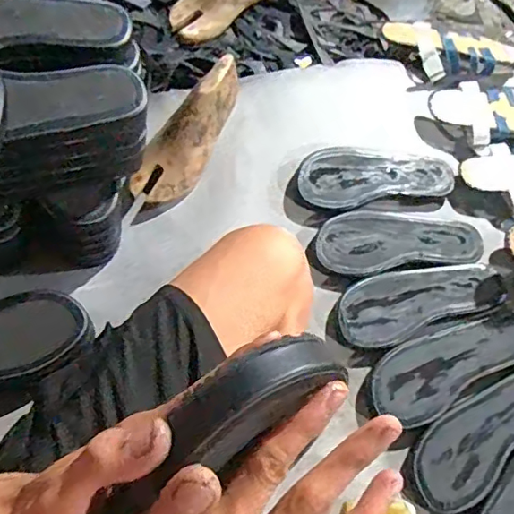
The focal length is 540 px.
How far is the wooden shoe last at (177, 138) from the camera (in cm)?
74.9
